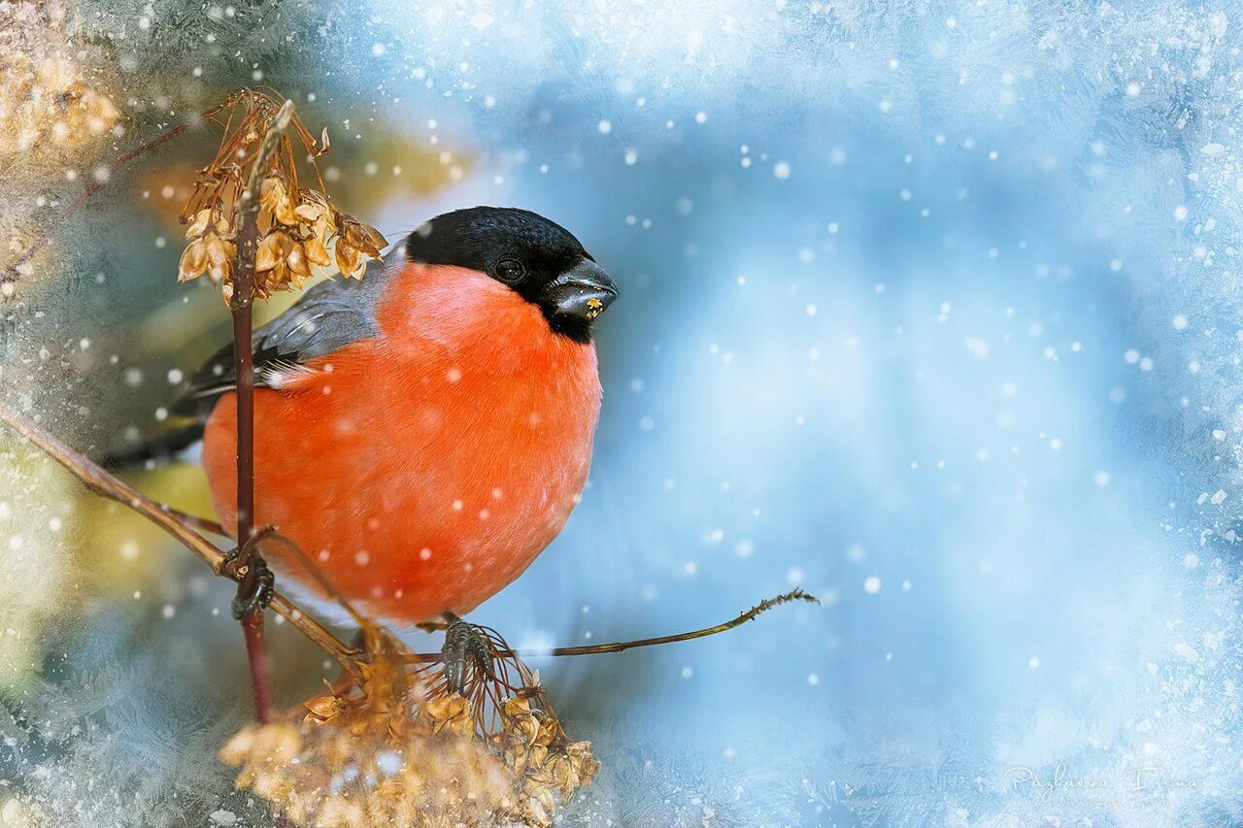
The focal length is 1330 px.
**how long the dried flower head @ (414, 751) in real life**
0.060 metres

